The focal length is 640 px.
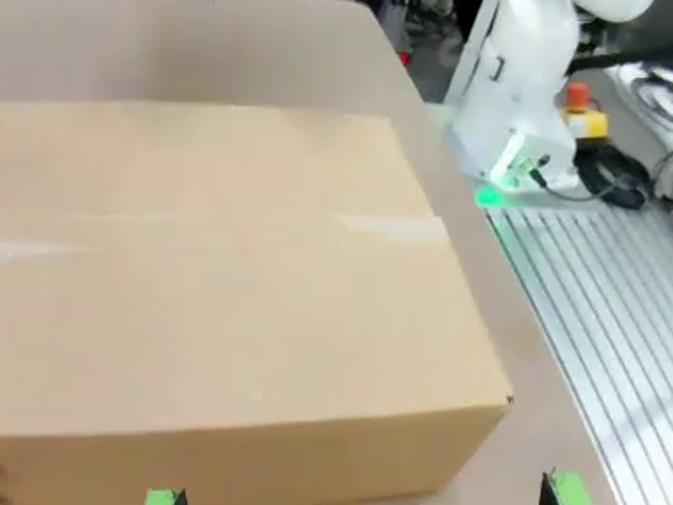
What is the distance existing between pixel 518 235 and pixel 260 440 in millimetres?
583

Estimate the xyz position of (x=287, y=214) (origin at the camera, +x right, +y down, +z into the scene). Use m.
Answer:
(-0.028, -0.022, 0.365)

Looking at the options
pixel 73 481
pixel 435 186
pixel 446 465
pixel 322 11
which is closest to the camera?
pixel 73 481

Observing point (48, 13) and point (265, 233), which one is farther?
point (48, 13)

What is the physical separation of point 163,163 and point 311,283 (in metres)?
0.121

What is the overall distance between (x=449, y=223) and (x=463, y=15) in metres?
1.771

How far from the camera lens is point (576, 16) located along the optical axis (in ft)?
2.391

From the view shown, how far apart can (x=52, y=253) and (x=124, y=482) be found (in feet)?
0.400

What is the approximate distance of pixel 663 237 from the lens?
88.3 cm

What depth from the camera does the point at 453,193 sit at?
599 mm

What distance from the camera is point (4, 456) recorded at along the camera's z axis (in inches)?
9.61

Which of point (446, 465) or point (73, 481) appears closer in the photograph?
point (73, 481)

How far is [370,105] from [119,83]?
26.3 centimetres

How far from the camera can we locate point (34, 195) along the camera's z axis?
1.087 feet

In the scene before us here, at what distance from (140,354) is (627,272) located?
708 mm

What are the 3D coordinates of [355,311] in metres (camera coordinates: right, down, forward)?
(0.010, 0.030, 0.325)

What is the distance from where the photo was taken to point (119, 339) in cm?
28.1

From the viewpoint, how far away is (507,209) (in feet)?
2.684

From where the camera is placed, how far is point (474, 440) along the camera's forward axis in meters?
0.331

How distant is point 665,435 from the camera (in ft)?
2.028

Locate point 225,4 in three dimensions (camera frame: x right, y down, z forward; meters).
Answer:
(-0.142, -0.325, 0.785)

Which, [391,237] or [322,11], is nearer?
[391,237]

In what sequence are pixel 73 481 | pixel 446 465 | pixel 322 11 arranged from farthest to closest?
pixel 322 11, pixel 446 465, pixel 73 481
